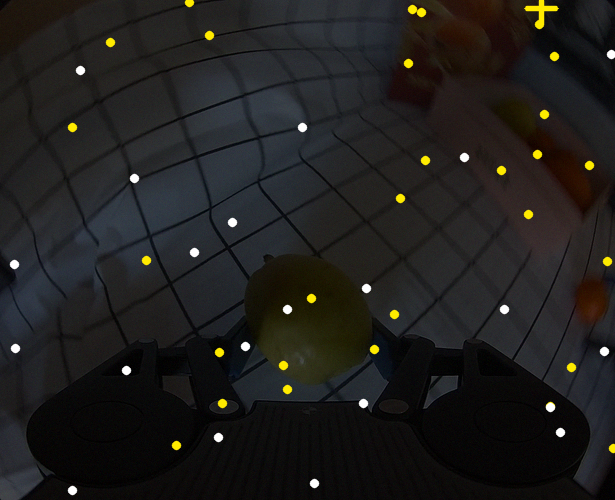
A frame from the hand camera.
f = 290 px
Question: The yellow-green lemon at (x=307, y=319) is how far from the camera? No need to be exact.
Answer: 0.11 metres.

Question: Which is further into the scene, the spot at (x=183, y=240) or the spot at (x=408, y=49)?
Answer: The spot at (x=408, y=49).

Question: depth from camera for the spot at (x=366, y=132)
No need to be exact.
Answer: 0.27 metres.

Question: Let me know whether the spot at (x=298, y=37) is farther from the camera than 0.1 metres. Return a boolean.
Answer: True

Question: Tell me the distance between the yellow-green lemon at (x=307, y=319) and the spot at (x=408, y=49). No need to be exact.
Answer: 0.30 metres.

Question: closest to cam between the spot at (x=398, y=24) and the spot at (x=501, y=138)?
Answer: The spot at (x=501, y=138).

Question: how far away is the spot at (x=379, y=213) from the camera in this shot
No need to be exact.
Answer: 0.22 metres.

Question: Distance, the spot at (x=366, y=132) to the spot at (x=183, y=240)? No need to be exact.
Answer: 0.20 metres.

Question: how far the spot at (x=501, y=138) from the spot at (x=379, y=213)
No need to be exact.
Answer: 0.14 metres.

